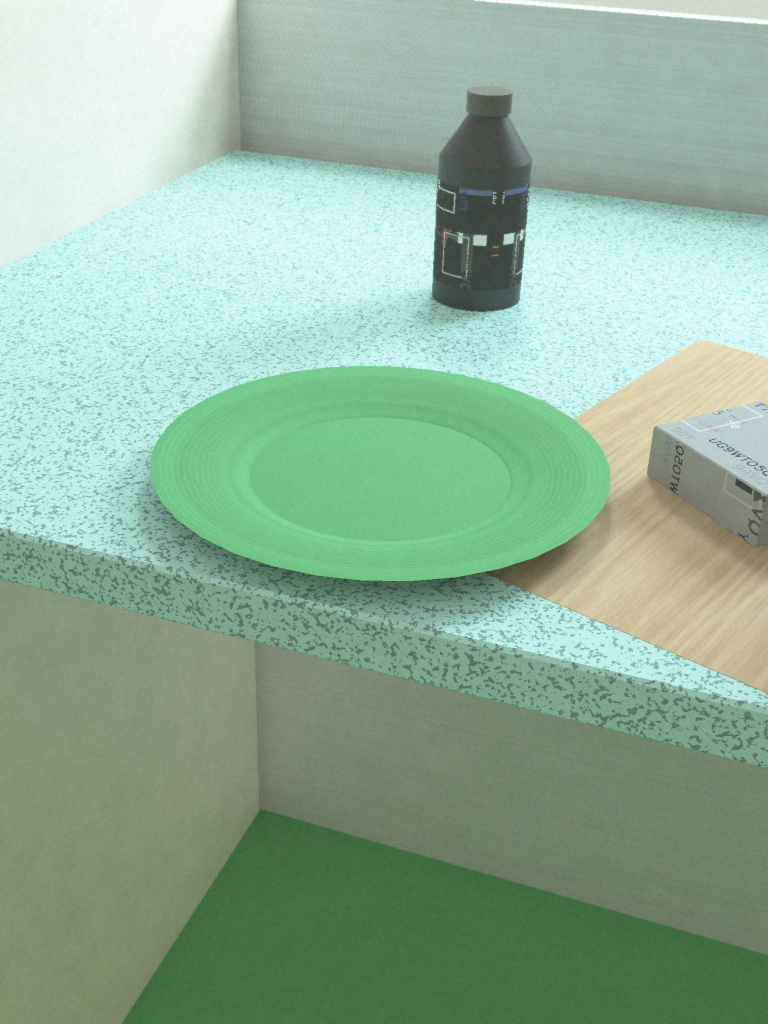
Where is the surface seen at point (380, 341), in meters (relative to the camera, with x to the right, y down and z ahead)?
(-0.002, -0.111, 0.804)

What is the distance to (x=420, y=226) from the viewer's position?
102.3 centimetres

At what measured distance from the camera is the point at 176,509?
58.0cm

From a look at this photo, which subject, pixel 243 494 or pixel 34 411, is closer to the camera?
pixel 243 494

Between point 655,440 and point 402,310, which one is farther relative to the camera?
point 402,310

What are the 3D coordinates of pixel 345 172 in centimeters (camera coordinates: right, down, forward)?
(-3.6, -31.8, 116.3)

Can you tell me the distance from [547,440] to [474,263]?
22.3 centimetres

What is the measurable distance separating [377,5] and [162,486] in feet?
2.294

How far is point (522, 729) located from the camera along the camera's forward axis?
1458 millimetres

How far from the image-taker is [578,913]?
1.535 m

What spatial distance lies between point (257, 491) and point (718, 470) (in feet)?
0.742

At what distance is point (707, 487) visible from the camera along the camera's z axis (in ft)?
2.010

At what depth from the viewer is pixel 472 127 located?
81.2 centimetres

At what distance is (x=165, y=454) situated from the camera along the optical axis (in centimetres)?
62.9

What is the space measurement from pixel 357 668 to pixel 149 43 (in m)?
0.762

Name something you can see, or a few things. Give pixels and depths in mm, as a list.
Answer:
- bottle [482,207]: 820 mm
- box [718,466]: 602 mm

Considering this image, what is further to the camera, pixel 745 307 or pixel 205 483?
pixel 745 307

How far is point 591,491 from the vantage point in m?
0.609
